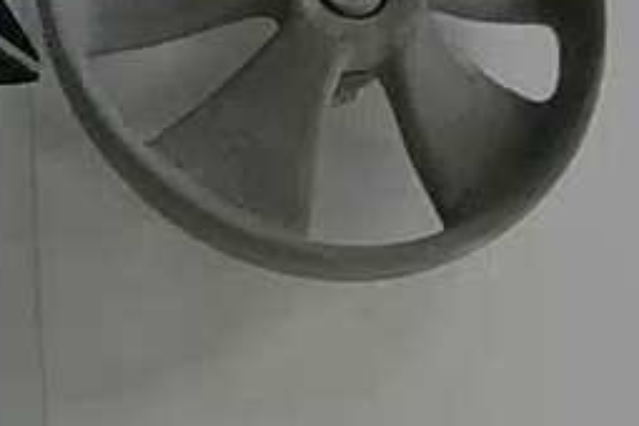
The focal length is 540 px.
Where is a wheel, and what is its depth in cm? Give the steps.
Pixel: (221, 174)
Opposite edges: (83, 124), (587, 124)
Apparent span = 587 − 83 = 504 px
Real span ≈ 24.3 cm
Depth = focal length × real span ÷ apparent span = 540 × 24.3 ÷ 504 = 26.0 cm
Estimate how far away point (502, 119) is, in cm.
29.0
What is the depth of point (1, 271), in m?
0.348
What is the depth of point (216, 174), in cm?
26.1
